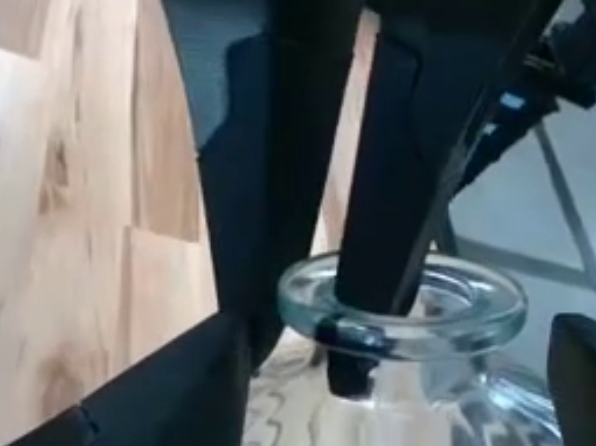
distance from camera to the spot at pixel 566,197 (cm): 263.0
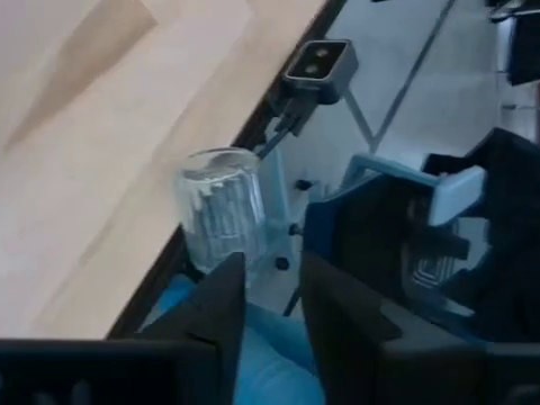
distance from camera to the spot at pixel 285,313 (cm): 173.8
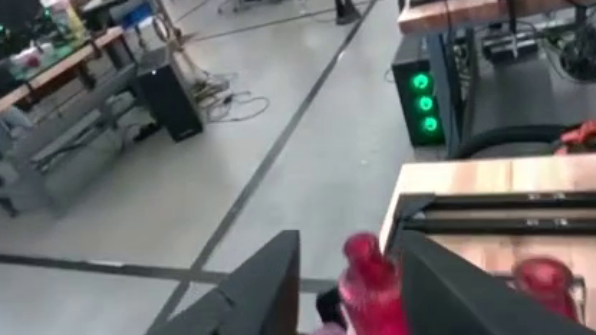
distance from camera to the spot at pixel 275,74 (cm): 403.3
